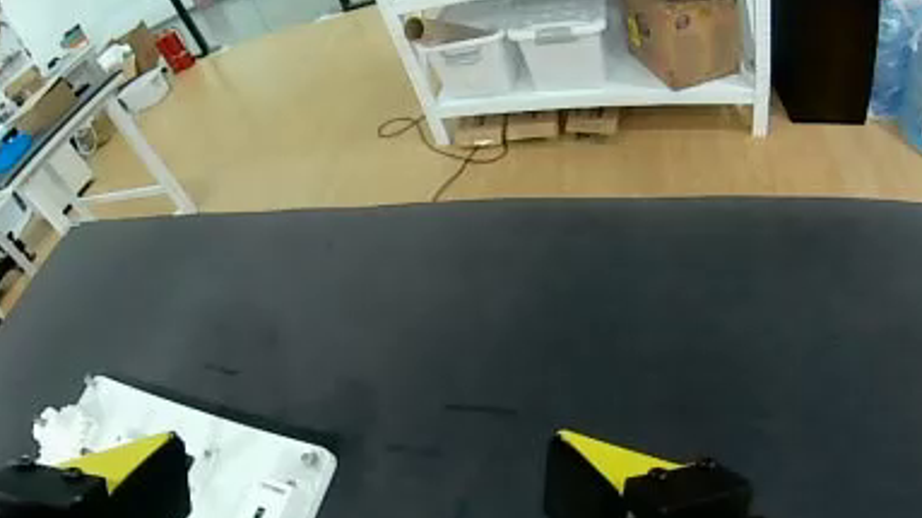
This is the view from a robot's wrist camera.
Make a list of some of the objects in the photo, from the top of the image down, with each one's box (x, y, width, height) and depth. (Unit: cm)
1. cardboard box: [116, 24, 45, 51], 328.5 cm
2. white storage bin: [419, 27, 101, 72], 146.7 cm
3. white metal shelf: [438, 51, 318, 67], 132.7 cm
4. cardboard box: [14, 80, 65, 57], 157.9 cm
5. cardboard box: [563, 108, 56, 29], 143.0 cm
6. cardboard box: [506, 111, 55, 31], 152.2 cm
7. cardboard box: [453, 116, 53, 31], 160.6 cm

